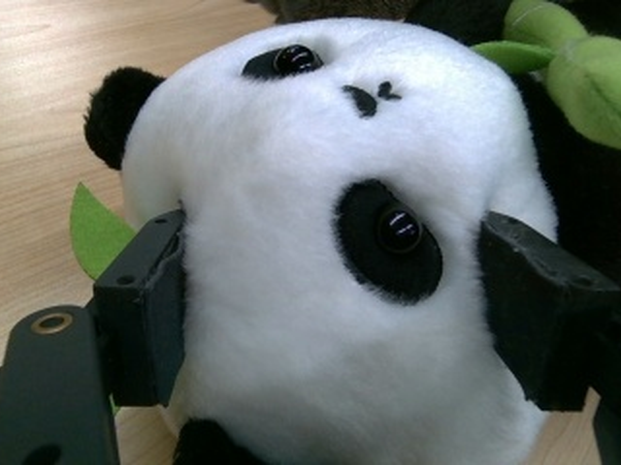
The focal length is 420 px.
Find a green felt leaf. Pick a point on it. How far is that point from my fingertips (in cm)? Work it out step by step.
Where the fingertips would meet: at (324, 240), depth ≈ 11.2 cm
Green felt leaf: at (98, 231), depth ≈ 15.1 cm
Ahead = object depth − fingertip depth = 15.1 − 11.2 = 3.9 cm
Right of the fingertips ≈ -7.8 cm
Down from the fingertips ≈ -0.2 cm
Total distance = √(ahead² + right² + down²) = √(3.9² + (-7.8)² + (-0.2)²) = 8.7 cm
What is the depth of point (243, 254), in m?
0.08
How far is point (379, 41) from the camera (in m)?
0.09
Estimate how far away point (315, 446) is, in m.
0.07
